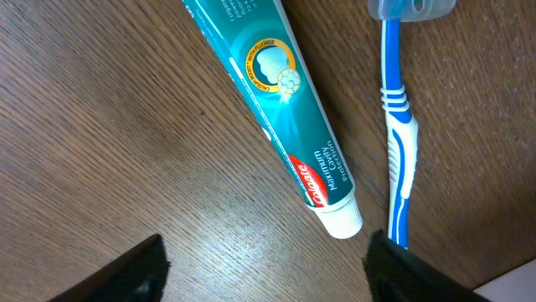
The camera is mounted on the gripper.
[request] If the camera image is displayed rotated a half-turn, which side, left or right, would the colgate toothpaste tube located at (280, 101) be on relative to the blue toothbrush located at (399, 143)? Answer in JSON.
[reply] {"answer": "right"}
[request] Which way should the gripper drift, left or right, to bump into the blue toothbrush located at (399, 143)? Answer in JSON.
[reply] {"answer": "right"}
